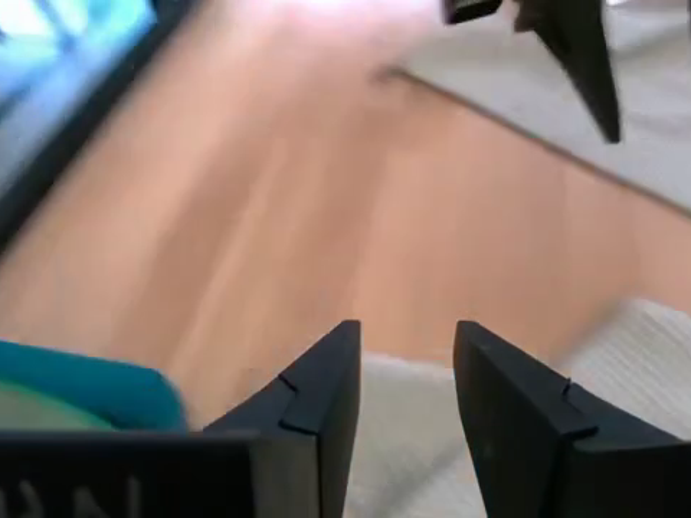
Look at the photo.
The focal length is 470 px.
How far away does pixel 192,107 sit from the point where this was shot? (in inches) 16.3 inches
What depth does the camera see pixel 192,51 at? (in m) 0.461 meters
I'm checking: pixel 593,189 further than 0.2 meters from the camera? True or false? true
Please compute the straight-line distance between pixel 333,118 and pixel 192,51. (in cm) 17.3 centimeters
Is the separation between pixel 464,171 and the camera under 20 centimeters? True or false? false
